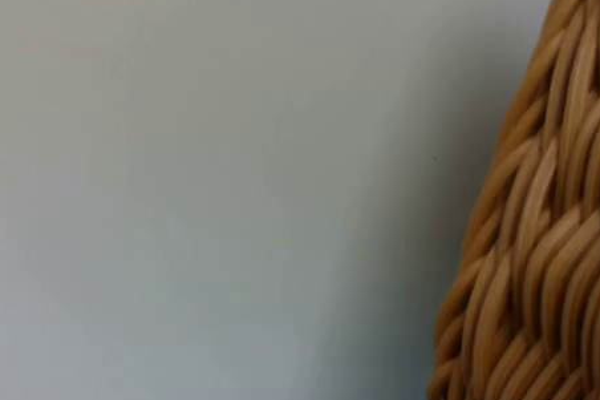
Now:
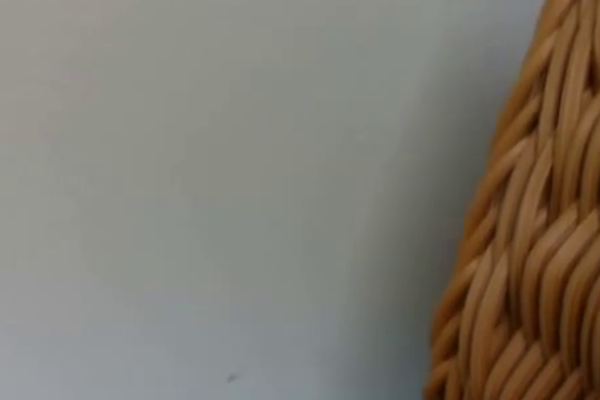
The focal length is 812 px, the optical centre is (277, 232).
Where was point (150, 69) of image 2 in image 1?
[254, 143]
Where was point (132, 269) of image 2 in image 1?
[193, 321]
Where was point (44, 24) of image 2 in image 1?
[176, 84]
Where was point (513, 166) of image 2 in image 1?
moved
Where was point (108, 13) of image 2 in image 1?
[231, 86]
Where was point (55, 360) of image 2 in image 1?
[105, 392]
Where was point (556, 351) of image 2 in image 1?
moved
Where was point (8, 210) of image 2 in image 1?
[103, 242]
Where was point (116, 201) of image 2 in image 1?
[195, 255]
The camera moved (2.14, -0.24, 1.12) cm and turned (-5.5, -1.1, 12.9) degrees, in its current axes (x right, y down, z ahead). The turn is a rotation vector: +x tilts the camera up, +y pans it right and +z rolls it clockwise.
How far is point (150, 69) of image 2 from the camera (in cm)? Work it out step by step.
In image 1: (254, 143)
Lens distortion: small
With the camera's turn undone = (254, 143) rotated by (5.5, 1.1, -12.9) degrees = (241, 70)
Shift in x = 241 - 150 = 91 px
Pixels from centre = 241 - 277 = -36 px
Depth = (focal length * move right - pixels from centre * move ahead) / shift = (812 * 2.14 - (-36) * 1.12) / 91 = (1737.68 - (-40.32)) / 91 = 1778 / 91 = 19.5 cm
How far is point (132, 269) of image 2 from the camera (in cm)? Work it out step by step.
In image 1: (193, 321)
Lens distortion: small
With the camera's turn undone = (193, 321) rotated by (5.5, 1.1, -12.9) degrees = (222, 258)
Shift in x = 222 - 132 = 90 px
Pixels from centre = 222 - 277 = -55 px
Depth = (focal length * move right - pixels from centre * move ahead) / shift = (812 * 2.14 - (-55) * 1.12) / 90 = (1737.68 - (-61.6)) / 90 = 1799.28 / 90 = 20.0 cm
